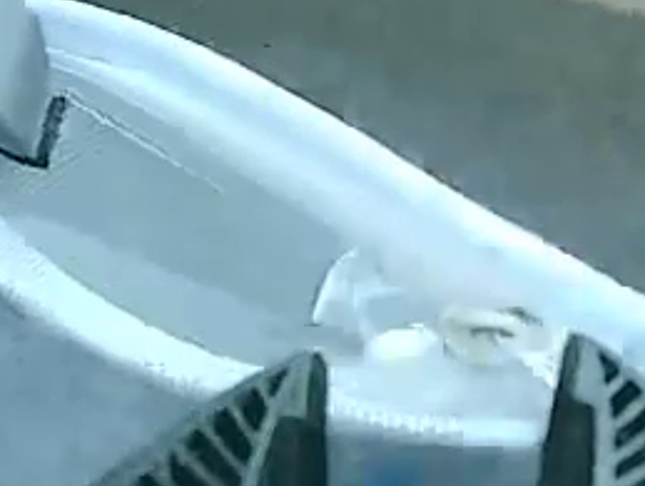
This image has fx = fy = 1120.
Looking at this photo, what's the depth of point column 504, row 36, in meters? 0.615 m
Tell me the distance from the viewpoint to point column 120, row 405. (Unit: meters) 0.403 m
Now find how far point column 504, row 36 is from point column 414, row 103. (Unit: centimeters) 8.2 cm
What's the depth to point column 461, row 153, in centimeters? 53.0 cm
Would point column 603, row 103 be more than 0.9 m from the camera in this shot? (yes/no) no
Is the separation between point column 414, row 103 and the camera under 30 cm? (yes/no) no
